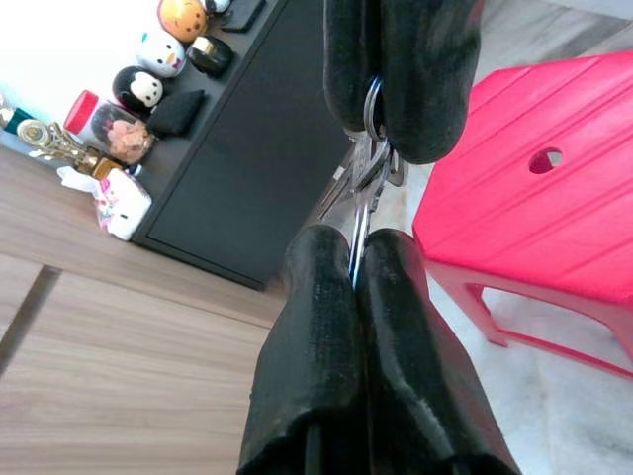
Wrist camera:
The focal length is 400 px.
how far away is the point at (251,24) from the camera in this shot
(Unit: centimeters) 78.4
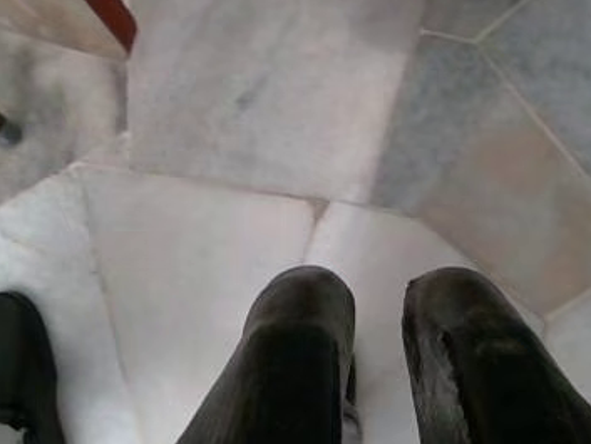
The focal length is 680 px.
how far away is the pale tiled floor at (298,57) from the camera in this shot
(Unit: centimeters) 65.5
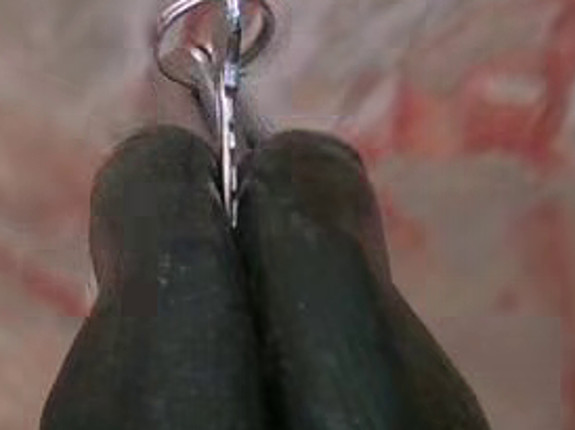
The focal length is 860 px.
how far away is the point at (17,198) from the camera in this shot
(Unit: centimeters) 45.6
